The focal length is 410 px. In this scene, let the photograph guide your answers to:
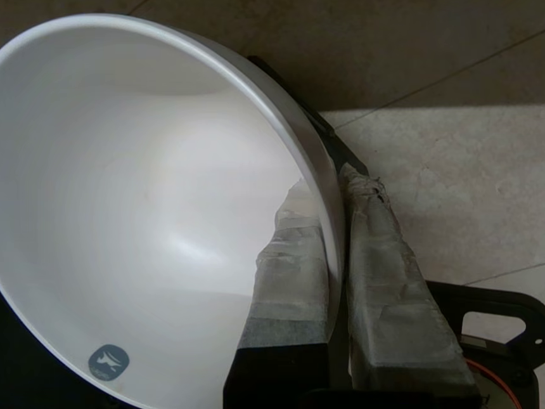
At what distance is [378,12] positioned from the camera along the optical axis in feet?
1.873

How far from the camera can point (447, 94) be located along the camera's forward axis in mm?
576

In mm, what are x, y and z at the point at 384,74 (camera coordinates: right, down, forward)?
(168, -193, 598)

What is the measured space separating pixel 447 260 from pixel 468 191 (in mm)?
124

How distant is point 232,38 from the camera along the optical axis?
657 millimetres

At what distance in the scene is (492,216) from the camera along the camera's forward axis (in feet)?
2.006

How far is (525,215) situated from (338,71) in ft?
1.178

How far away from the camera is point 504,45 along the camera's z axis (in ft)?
1.732

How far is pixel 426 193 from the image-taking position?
2.087 ft

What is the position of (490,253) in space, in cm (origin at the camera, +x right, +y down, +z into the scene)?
(35.2, 7.9, 63.1)

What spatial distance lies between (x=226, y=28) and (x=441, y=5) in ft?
1.059

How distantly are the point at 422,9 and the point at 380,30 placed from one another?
62 millimetres

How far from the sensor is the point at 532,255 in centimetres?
61.0

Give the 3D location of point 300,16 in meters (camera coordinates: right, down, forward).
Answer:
(0.043, -0.282, 0.610)

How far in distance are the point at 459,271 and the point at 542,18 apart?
0.388 metres

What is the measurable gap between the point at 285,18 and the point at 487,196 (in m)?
0.410

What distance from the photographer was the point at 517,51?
0.525m

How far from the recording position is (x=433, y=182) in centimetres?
62.6
